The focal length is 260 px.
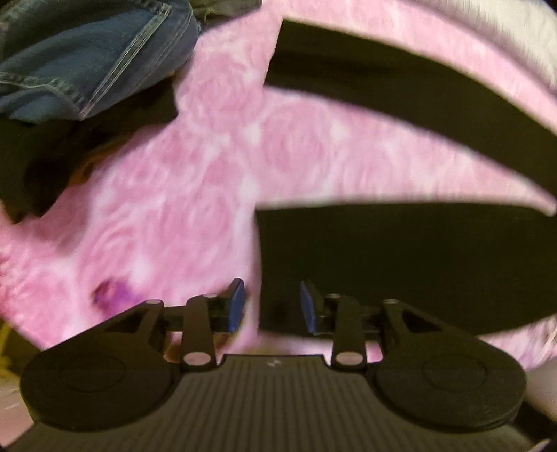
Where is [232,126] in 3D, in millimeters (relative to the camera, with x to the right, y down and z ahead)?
(-53, -119, 273)

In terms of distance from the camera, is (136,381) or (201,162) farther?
(201,162)

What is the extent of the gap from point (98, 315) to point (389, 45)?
1.901 feet

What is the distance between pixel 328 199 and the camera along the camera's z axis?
0.883 ft

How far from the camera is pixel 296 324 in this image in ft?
0.774

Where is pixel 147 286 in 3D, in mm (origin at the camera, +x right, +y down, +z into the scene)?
(-129, 53, 227)

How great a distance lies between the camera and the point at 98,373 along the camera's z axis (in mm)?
49

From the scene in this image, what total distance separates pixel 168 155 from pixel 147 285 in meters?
0.139

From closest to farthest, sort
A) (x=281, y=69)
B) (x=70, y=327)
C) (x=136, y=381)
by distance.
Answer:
(x=136, y=381) → (x=70, y=327) → (x=281, y=69)

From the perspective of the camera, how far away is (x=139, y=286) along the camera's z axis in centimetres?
22.6

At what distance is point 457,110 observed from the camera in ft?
1.053

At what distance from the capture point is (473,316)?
0.257 m

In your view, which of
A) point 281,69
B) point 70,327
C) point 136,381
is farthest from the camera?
point 281,69

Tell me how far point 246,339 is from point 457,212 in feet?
0.981

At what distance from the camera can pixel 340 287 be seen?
0.251m

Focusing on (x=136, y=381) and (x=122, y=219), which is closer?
(x=136, y=381)

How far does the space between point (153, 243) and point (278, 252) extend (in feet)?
0.410

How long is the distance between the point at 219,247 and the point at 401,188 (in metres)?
0.217

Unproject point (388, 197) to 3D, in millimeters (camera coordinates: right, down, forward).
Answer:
(125, -40, 279)

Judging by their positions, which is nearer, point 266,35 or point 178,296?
point 178,296

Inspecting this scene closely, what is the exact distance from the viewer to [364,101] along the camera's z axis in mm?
302

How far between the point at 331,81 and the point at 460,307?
1.105 feet

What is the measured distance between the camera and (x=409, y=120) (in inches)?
12.05
